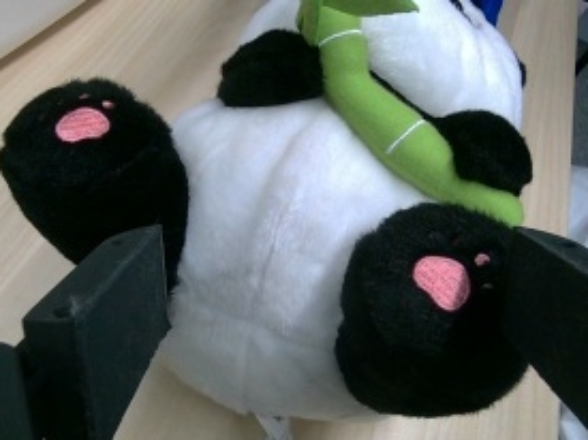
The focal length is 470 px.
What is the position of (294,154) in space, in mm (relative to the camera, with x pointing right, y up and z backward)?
(0, 20, -144)

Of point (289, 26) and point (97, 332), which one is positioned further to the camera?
point (289, 26)

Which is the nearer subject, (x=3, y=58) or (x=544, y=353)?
(x=544, y=353)

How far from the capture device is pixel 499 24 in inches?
14.21

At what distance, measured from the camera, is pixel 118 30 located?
31.0 cm

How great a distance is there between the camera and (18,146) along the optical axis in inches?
4.25

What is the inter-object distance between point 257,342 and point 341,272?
0.033 m

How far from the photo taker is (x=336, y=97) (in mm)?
152

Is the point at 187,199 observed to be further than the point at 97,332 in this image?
Yes

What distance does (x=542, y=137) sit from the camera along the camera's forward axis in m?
0.307

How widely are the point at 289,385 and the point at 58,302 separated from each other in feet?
0.290

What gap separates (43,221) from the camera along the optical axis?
0.372ft

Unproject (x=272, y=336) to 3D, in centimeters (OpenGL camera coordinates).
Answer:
(-0.6, -3.5, -13.8)

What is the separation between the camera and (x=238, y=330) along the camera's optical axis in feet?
0.463

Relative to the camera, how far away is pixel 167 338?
150mm

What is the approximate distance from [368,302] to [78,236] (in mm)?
74

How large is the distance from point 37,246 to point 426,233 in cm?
20.6
